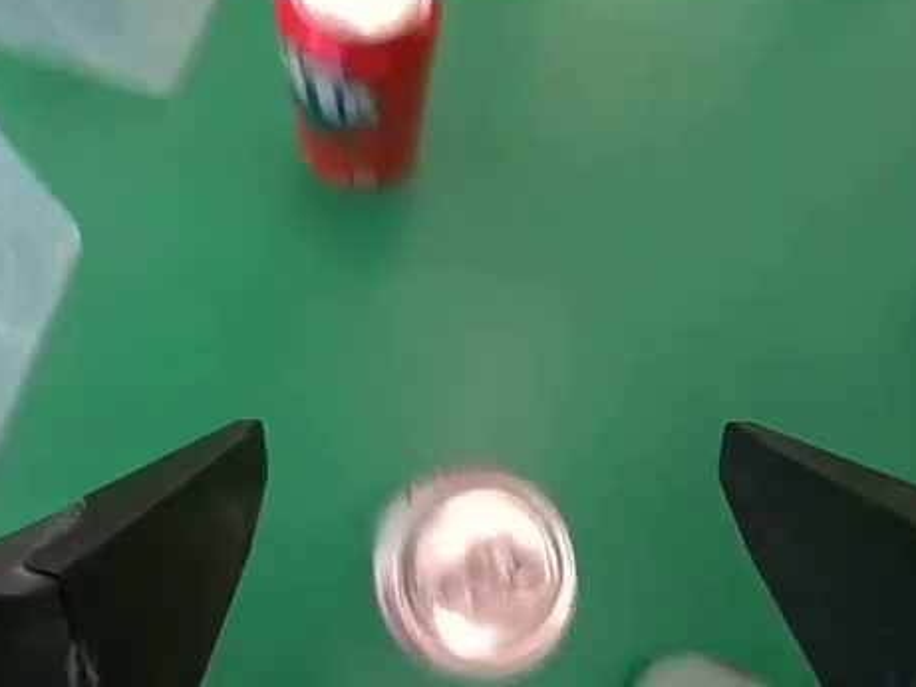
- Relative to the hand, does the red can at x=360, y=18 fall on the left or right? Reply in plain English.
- Should be left.
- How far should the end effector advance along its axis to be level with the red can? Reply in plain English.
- 15.8 centimeters or so.
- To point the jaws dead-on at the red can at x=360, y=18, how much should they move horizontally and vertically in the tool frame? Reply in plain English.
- Move the gripper 3.9 centimeters to the left and 8.4 centimeters up.
